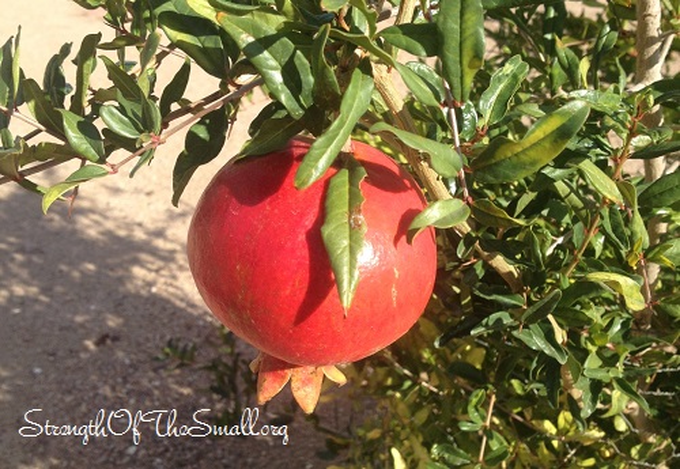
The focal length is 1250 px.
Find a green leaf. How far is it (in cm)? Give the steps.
Location: (344, 227)
Endpoints: (346, 313), (348, 157)
Apparent size = √((348 - 346)² + (313 - 157)²) = 156 px
Real size ≈ 5.2 cm
Depth = focal length · real size / apparent size = 1250 · 5.2 / 156 = 41.7 cm
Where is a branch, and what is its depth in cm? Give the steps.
Location: (433, 176)
Endpoints: (373, 70), (514, 290)
Apparent size = √((514 - 373)² + (290 - 70)²) = 261 px
Real size ≈ 10.0 cm
Depth = focal length · real size / apparent size = 1250 · 10.0 / 261 = 47.9 cm
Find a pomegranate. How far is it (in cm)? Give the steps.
Location: (297, 272)
Endpoints: (193, 218), (419, 313)
Apparent size = √((419 - 193)² + (313 - 218)²) = 245 px
Real size ≈ 8.6 cm
Depth = focal length · real size / apparent size = 1250 · 8.6 / 245 = 43.9 cm
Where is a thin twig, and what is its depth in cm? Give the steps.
Location: (189, 121)
Endpoints: (110, 169), (261, 78)
Apparent size = √((261 - 110)² + (169 - 78)²) = 176 px
Real size ≈ 6.9 cm
Depth = focal length · real size / apparent size = 1250 · 6.9 / 176 = 49.0 cm
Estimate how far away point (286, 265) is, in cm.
42.5
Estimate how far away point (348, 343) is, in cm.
44.5
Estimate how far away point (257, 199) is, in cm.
43.6
